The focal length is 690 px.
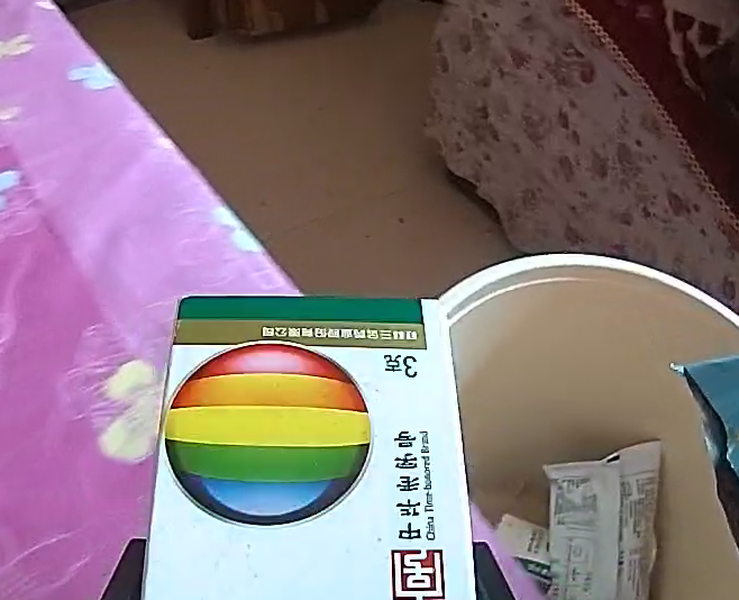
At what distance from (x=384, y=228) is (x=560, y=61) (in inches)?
13.94

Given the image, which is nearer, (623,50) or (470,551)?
(470,551)

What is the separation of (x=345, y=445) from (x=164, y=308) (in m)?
0.141

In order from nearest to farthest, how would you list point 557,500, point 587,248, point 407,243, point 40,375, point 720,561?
1. point 40,375
2. point 720,561
3. point 557,500
4. point 587,248
5. point 407,243

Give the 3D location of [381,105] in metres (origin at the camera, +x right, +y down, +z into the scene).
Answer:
(0.025, -0.349, 1.205)

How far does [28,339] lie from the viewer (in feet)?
0.704

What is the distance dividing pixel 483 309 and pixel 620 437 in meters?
0.172

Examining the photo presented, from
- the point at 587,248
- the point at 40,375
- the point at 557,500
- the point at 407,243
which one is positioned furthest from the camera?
the point at 407,243

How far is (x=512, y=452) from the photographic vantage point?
0.494 m

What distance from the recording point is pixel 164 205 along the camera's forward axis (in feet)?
0.888

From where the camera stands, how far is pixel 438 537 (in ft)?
0.327

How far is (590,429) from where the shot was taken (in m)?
0.476

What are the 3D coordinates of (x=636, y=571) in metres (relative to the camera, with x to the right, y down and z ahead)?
(0.198, 0.189, 0.448)

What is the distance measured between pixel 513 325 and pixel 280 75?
0.983 meters

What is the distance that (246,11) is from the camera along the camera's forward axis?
126.6 cm

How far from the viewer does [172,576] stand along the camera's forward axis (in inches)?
3.60

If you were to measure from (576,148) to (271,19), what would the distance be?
79.6cm

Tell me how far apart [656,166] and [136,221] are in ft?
1.832

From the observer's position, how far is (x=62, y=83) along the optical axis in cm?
34.0

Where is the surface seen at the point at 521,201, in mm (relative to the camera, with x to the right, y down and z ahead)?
(201, -132, 897)

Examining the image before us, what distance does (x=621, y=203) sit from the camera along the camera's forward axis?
721mm

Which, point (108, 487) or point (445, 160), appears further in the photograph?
point (445, 160)

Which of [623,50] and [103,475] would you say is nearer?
[103,475]
